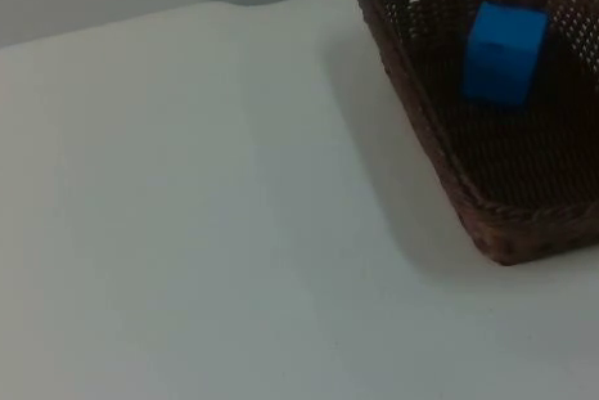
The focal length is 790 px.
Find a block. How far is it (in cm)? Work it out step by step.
Location: (505, 54)
Edges: (489, 102), (513, 6)
Size in the image = √((513 − 489)² + (102 − 6)²) = 99 px
Actual size ≈ 7.0 cm
Distance = focal length × actual size ÷ size in the image = 790 × 7.0 ÷ 99 = 55.9 cm
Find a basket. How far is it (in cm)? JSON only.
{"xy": [548, 224], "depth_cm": 45.6}
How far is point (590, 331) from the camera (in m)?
0.484
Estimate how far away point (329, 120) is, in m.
0.626
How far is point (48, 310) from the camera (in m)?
0.510
